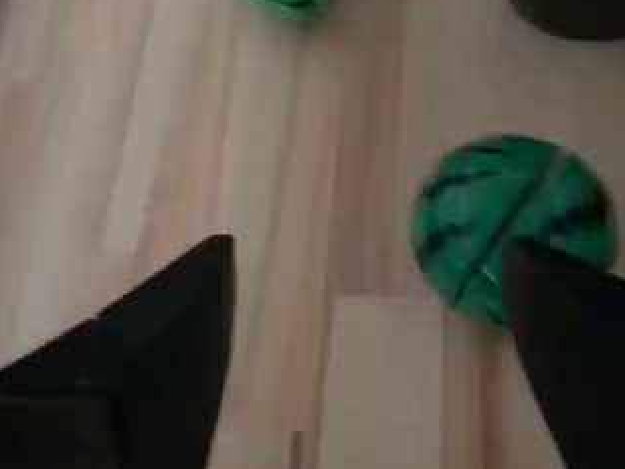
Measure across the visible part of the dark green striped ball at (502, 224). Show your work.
Real size ≈ 5.9 cm
Edges: (422, 268), (594, 175)
Apparent size = √((594 − 422)² + (268 − 175)²) = 196 px
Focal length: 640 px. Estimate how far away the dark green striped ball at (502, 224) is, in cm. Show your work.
Distance from the camera = focal length × real size ÷ apparent size = 640 × 5.9 ÷ 196 = 19.3 cm
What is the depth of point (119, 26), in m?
0.366
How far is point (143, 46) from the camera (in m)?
0.351
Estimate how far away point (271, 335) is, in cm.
25.2
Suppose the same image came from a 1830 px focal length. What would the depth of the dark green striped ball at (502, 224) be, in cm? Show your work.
Distance from the camera = focal length × real size ÷ apparent size = 1830 × 5.9 ÷ 196 = 55.1 cm
